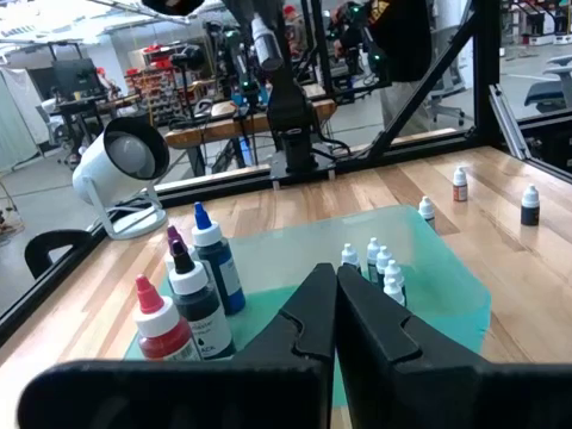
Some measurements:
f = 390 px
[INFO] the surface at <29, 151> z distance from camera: 4.308 m
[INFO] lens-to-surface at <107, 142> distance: 0.630 m
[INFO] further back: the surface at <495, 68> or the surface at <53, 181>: the surface at <53, 181>
